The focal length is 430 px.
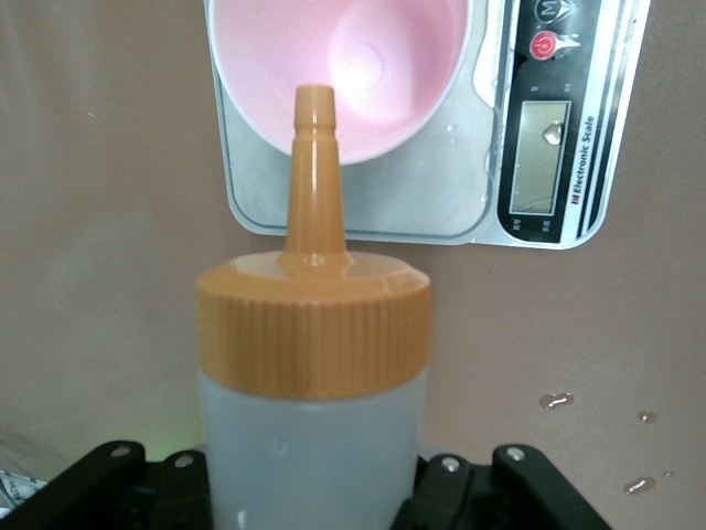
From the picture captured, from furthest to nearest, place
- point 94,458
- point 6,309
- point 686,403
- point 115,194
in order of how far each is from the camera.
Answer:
point 6,309, point 115,194, point 686,403, point 94,458

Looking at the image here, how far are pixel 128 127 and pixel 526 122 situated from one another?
25.0 centimetres

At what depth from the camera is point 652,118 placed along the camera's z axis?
0.678 ft

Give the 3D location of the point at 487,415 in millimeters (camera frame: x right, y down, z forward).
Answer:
(90, 102, 292)

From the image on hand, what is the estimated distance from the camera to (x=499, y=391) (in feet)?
0.926

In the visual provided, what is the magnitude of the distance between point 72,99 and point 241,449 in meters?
0.310

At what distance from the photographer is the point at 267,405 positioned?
72 millimetres

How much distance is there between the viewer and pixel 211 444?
0.084 m

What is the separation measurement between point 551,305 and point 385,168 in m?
0.130

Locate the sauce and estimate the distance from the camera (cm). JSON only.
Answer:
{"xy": [311, 381], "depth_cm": 7.0}

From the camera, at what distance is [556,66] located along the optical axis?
19.2 cm

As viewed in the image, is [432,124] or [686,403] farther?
[686,403]

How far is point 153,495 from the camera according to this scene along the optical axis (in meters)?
0.098

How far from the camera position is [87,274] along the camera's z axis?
0.343m

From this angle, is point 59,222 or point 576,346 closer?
point 576,346

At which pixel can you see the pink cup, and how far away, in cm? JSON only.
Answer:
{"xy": [353, 66], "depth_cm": 19.7}

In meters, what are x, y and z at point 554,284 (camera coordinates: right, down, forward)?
(0.116, 0.010, 0.248)

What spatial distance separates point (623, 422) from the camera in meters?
0.266
